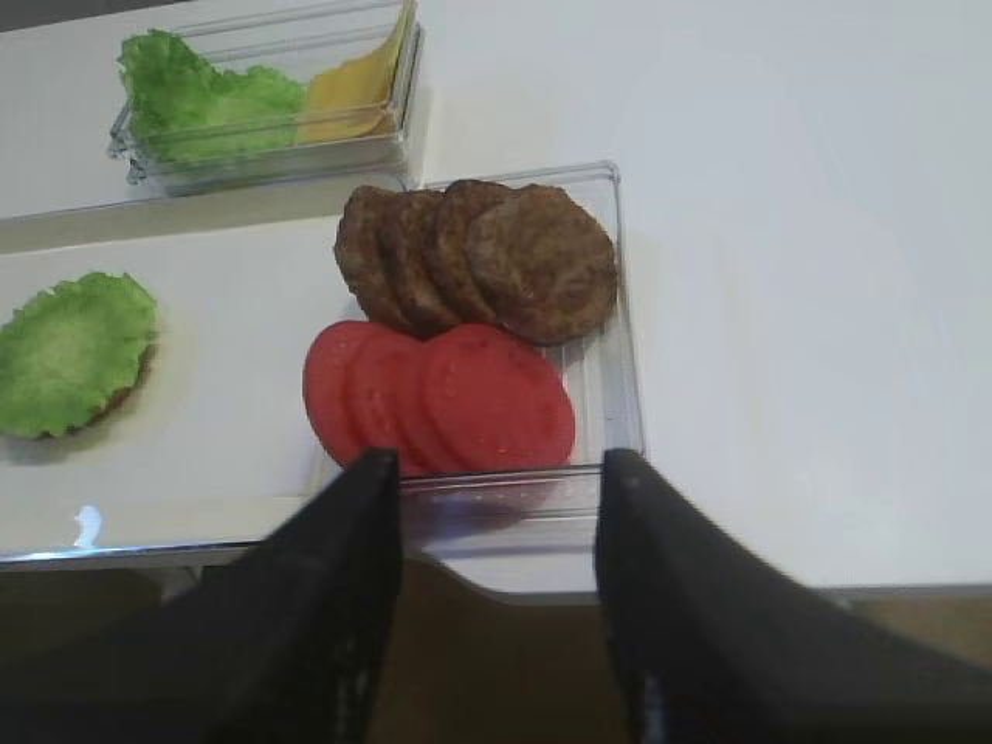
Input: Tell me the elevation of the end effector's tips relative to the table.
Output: The tips are 22 cm up.
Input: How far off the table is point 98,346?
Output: It's 2 cm up.
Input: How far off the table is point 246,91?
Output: Its height is 4 cm.
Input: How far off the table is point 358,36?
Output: Its height is 3 cm.
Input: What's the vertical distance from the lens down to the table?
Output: It's 33 cm up.
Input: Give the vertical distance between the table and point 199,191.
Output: Its height is 2 cm.
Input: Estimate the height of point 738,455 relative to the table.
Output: Its height is 0 cm.
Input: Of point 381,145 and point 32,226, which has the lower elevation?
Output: It's point 32,226.
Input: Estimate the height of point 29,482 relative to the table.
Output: Its height is 0 cm.
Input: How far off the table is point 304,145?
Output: Its height is 4 cm.
